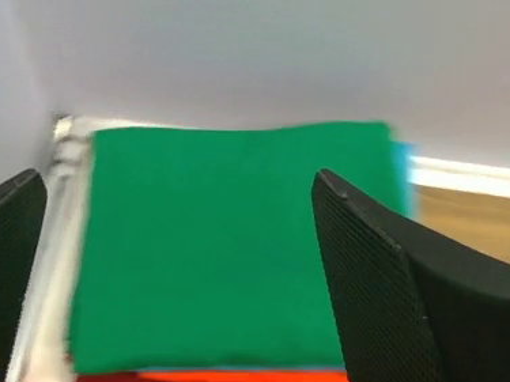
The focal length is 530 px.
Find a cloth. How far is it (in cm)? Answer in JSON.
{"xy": [201, 275], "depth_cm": 41.9}
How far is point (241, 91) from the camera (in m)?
0.535
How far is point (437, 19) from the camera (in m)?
0.427
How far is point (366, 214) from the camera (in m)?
0.107
